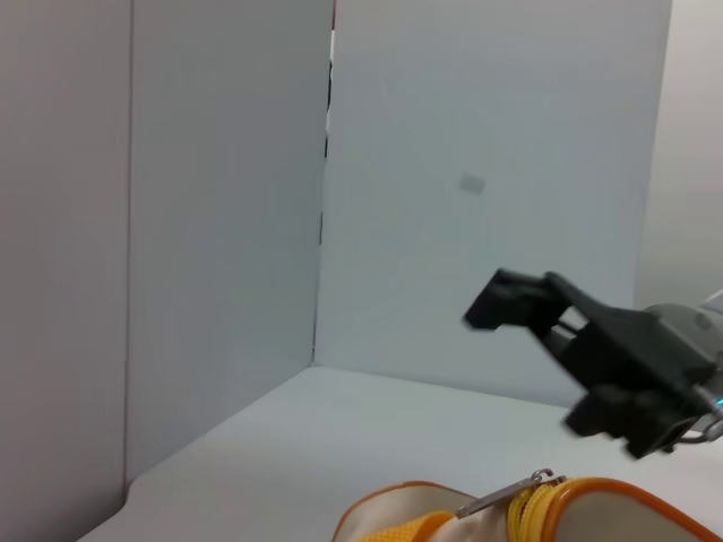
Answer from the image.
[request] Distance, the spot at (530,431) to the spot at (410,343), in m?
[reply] 0.21 metres
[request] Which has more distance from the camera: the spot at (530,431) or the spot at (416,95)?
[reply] the spot at (416,95)
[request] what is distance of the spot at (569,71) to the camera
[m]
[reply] 0.83 metres
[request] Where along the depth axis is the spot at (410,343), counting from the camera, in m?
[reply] 0.92 metres
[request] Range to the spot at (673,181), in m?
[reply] 1.36 metres
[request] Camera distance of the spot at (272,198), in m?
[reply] 0.79 metres
